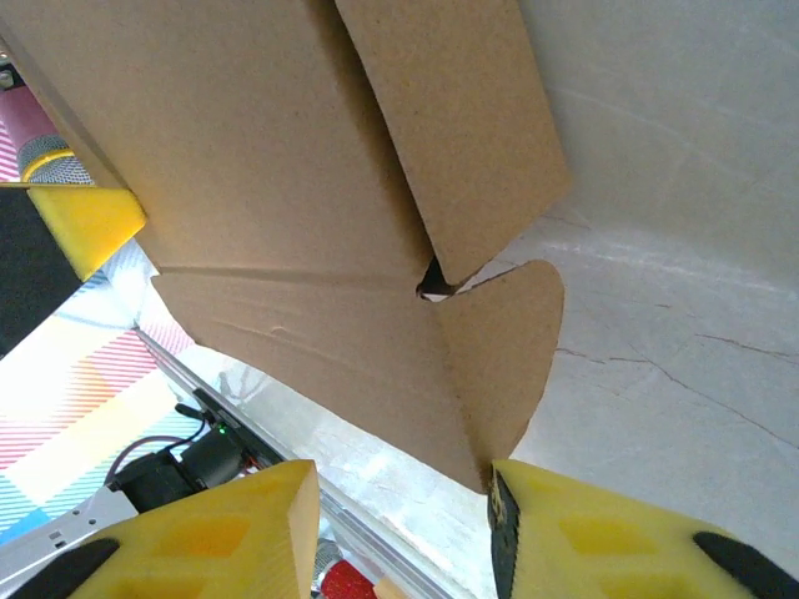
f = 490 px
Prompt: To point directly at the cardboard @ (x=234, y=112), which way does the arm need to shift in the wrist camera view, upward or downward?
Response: up

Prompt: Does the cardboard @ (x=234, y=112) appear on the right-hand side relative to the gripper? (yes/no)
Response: no

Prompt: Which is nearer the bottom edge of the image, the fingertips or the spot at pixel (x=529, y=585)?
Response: the spot at pixel (x=529, y=585)

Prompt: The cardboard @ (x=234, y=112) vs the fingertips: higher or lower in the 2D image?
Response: higher

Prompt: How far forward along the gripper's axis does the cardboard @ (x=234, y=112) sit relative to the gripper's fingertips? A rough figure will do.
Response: 4 centimetres

